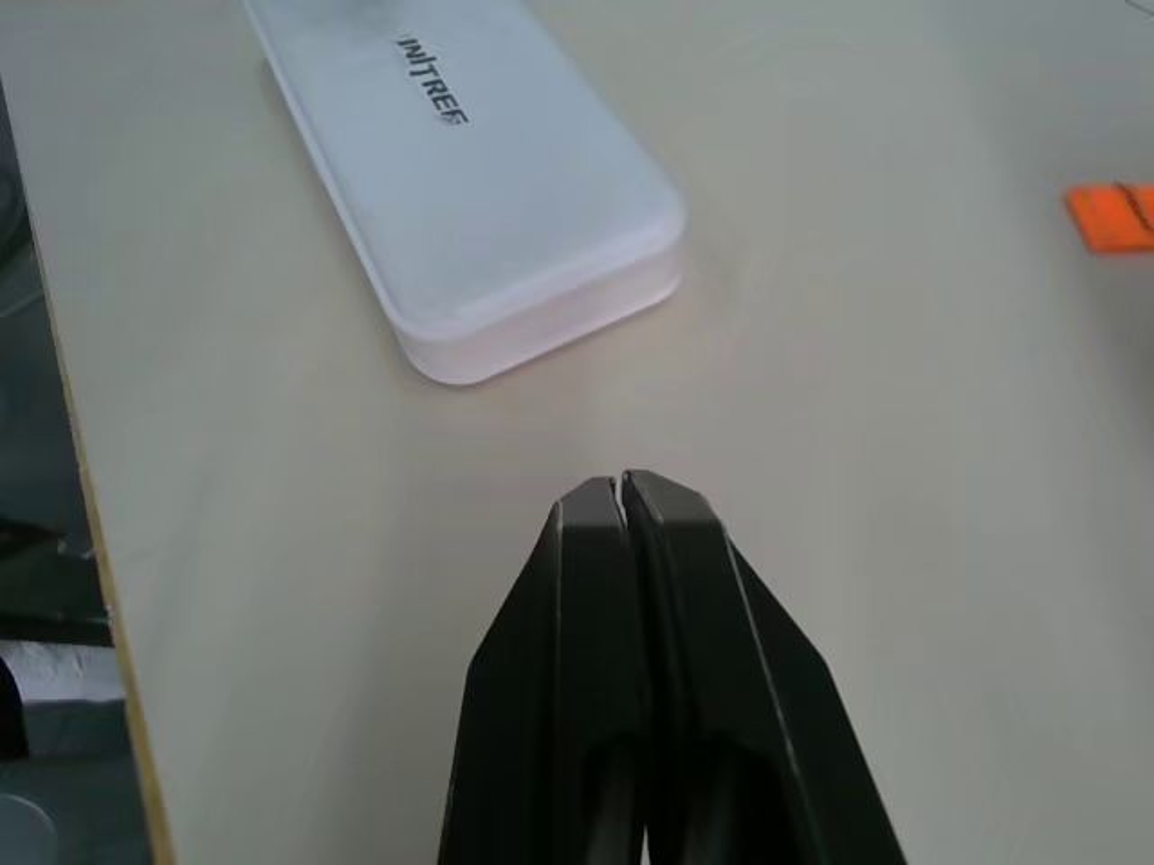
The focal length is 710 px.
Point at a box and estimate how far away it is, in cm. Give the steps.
Location: (473, 170)
Endpoints: (336, 206), (590, 85)
Apparent size = sqrt((590 - 336)^2 + (206 - 85)^2) = 281 px
True size: about 6.9 cm
Distance from the camera = focal length * true size / apparent size = 710 * 6.9 / 281 = 17.4 cm
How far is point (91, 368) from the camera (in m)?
0.176
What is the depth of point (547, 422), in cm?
15.9
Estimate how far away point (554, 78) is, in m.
0.176
